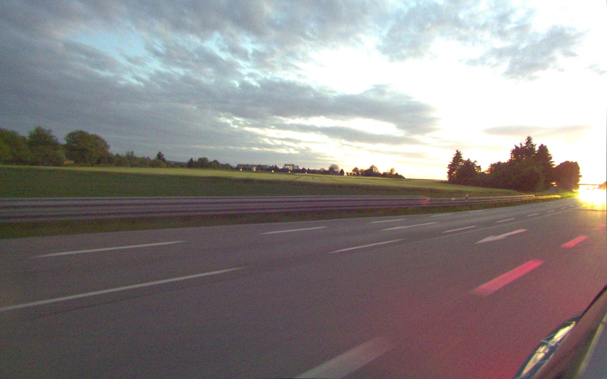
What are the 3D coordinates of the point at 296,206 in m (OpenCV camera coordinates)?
(-0.15, 0.99, 16.01)

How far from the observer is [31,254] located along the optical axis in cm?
712

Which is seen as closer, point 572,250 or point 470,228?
point 572,250

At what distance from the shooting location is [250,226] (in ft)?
41.2

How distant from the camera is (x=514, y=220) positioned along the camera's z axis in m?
15.4

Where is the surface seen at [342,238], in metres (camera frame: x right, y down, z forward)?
(1.33, 1.56, 9.71)

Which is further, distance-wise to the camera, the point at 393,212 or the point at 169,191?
the point at 169,191

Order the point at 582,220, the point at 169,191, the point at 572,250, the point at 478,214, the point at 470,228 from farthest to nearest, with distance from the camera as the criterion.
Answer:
the point at 169,191, the point at 478,214, the point at 582,220, the point at 470,228, the point at 572,250

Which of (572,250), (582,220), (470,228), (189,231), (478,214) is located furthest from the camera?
(478,214)

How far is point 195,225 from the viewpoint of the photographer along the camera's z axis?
42.9ft

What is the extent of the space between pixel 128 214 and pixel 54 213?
222 cm

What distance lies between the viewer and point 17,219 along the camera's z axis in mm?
10068

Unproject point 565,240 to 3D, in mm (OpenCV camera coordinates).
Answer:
(7932, 1573, 9351)

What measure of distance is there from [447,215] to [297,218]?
8.90 metres

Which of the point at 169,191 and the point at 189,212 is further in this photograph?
the point at 169,191

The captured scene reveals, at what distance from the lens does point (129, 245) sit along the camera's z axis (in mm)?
8153

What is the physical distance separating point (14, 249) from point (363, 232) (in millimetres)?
9748

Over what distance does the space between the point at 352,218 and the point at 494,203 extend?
73.6 feet

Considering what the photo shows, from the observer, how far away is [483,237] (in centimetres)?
996

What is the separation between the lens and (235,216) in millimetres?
16326

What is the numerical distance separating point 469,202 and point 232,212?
20581 mm

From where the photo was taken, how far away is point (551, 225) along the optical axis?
1348 centimetres

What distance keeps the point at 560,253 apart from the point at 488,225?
6083 millimetres
